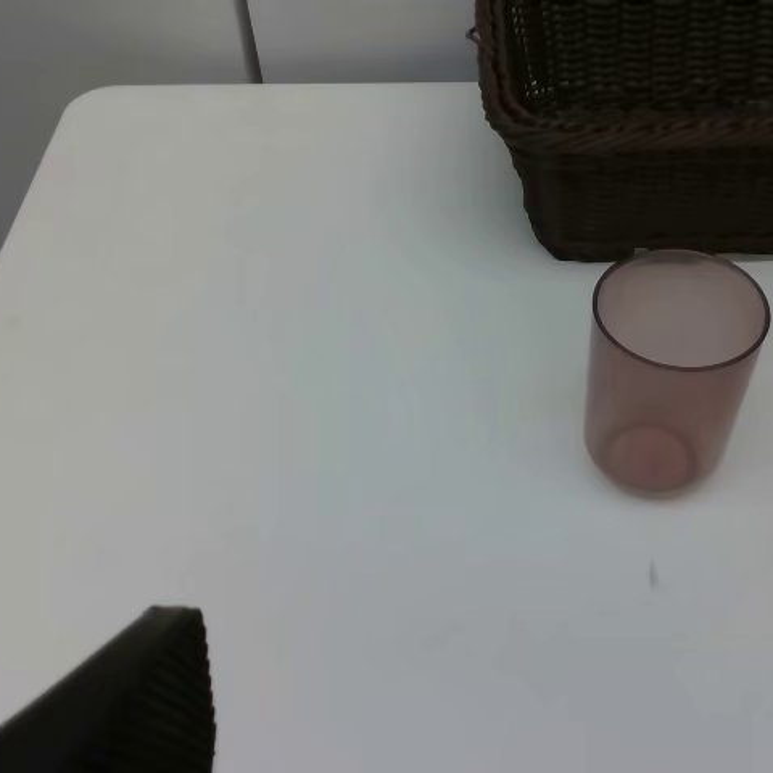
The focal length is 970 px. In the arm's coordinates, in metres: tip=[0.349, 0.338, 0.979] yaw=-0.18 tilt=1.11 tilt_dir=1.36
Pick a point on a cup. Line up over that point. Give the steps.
Cup: at (670, 372)
Going straight down, the gripper lands: below the image
Error right in the image ≈ 0.080 m
Error up in the image ≈ 0.183 m
Image right, in the arm's axes = (cos(yaw), sin(yaw)) = (cos(-0.18), sin(-0.18)) = (0.984, -0.179)
Image up, in the arm's axes = (-sin(yaw), cos(yaw)) = (0.179, 0.984)
Move = error right · image right + error up · image up = 0.080 · (0.984, -0.179) + 0.183 · (0.179, 0.984) = (0.111, 0.166) m
Goal = tip + move = (0.349, 0.338) + (0.111, 0.166) = (0.460, 0.504) m
Length of the move = √(0.111² + 0.166²) = 0.200 m
Lined up already (within 0.02 m)? 0.200 ≥ 0.02, so no
